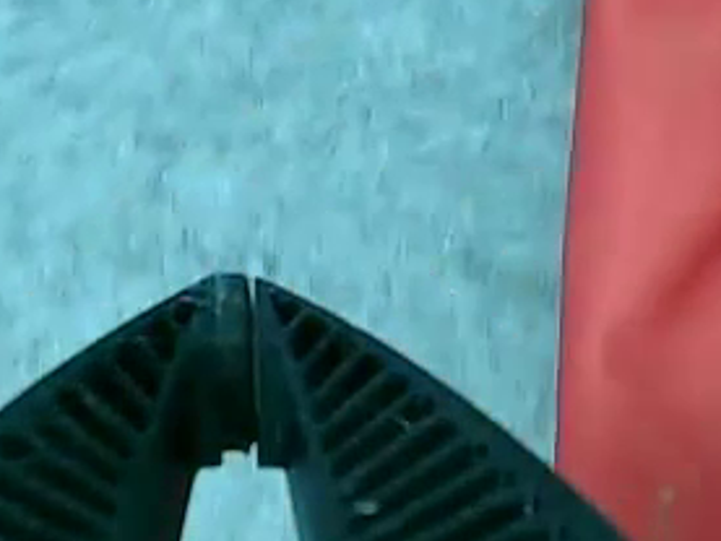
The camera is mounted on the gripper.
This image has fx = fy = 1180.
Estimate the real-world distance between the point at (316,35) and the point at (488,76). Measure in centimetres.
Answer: 3.6 cm
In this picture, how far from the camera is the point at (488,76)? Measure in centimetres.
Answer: 24.0 cm
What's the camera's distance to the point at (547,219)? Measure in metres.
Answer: 0.244 m
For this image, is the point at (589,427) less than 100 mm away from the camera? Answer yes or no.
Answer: No
